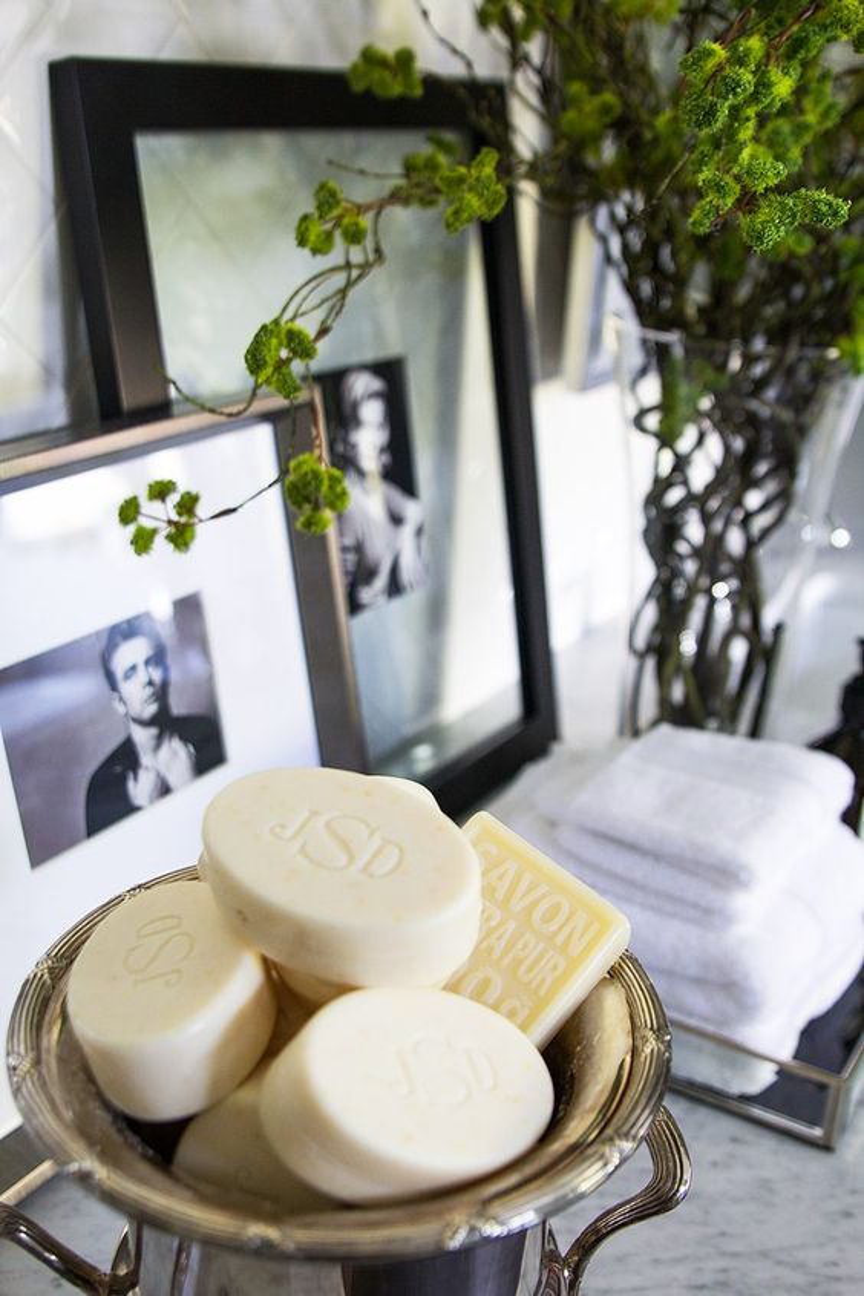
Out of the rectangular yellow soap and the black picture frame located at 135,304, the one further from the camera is the black picture frame.
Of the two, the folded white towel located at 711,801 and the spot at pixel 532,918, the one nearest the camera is the spot at pixel 532,918.
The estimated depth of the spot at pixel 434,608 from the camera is 108 cm.
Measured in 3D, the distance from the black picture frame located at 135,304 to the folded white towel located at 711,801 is 36 cm.
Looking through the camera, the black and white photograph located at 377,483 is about 101 cm away.
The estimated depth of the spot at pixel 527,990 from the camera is 67 cm.
